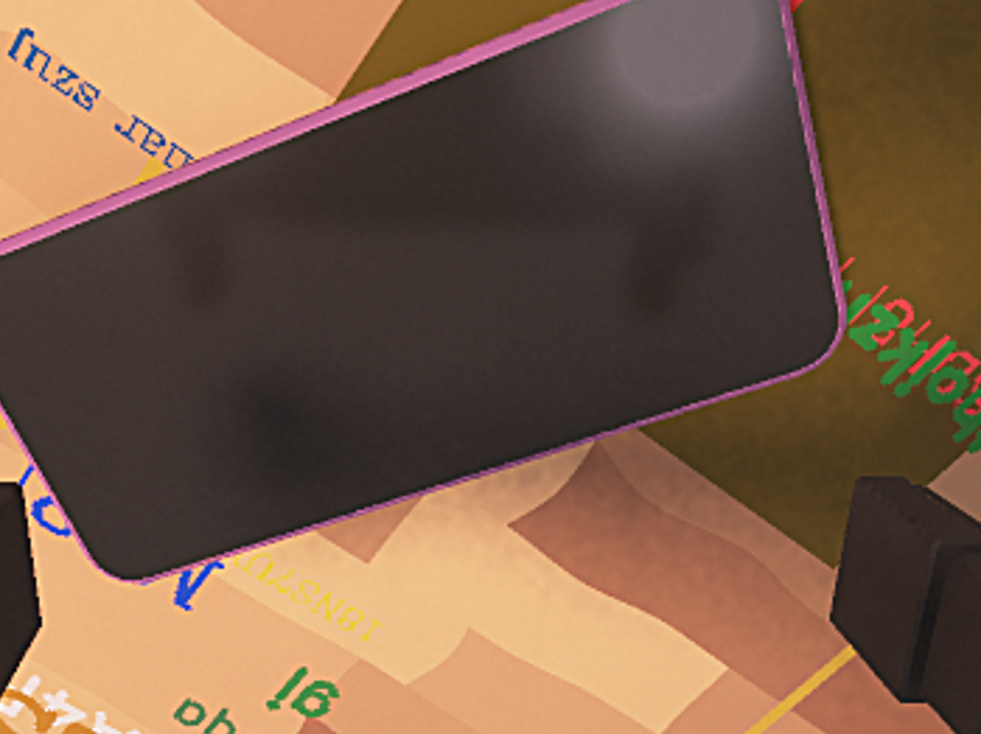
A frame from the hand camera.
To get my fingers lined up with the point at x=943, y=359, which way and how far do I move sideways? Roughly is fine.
10 cm right.
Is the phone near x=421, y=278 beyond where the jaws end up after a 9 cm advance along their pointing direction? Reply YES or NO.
NO.
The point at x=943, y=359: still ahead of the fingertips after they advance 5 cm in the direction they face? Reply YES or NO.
YES.
